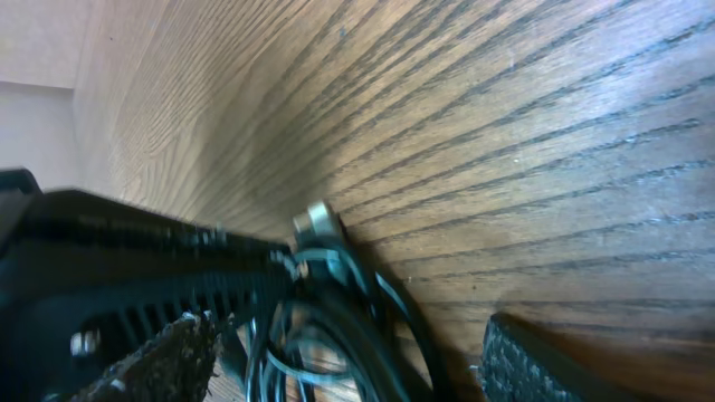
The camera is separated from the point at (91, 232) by 10.8 centimeters.
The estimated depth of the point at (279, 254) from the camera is 13.1 centimeters.
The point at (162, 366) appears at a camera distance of 6.7 centimeters.
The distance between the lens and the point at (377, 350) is 11.3 centimeters.
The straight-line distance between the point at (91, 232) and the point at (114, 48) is 37.8 centimeters.
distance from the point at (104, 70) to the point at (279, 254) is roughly 45.8 centimeters
